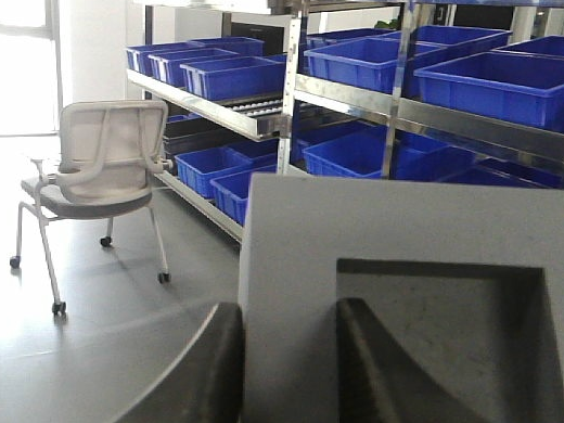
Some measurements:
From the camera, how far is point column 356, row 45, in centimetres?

229.9 centimetres

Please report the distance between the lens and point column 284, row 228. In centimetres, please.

12.2 centimetres

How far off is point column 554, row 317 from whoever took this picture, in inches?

5.0 inches

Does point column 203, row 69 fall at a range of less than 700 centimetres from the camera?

yes

